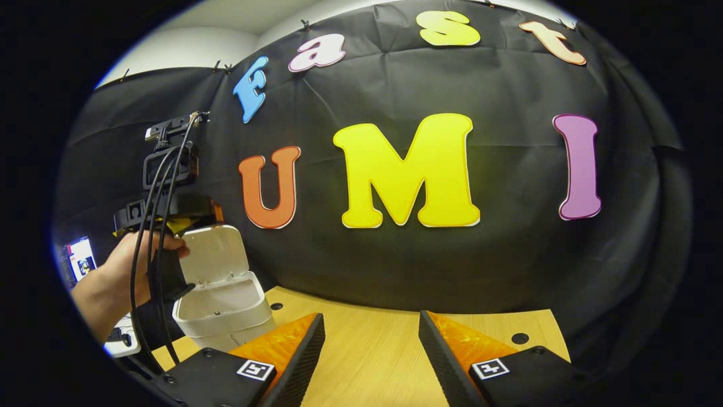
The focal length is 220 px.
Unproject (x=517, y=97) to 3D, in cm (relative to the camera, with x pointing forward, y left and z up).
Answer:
(36.8, -37.9, 31.6)

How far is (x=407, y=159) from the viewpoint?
19.50 inches

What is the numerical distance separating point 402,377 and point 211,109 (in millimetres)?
1485

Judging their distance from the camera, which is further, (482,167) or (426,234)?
(426,234)

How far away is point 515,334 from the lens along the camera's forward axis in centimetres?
38.3

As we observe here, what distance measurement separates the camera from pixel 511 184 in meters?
0.404

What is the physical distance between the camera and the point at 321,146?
60.4 cm

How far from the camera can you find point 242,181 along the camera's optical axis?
75.6cm

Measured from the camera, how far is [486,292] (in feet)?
1.588

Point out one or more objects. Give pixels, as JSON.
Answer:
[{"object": "white bin", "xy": [224, 309]}]

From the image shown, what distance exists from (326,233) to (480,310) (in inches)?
21.90

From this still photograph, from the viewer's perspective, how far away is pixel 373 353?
1.423ft

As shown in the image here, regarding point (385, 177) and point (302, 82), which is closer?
point (385, 177)

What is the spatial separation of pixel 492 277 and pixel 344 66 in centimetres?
82.3

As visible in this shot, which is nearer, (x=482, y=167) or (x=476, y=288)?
(x=482, y=167)

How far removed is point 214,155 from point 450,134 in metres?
0.994

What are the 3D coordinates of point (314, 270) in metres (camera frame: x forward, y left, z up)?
(0.672, 0.160, -0.248)

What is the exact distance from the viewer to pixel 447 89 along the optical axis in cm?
44.0
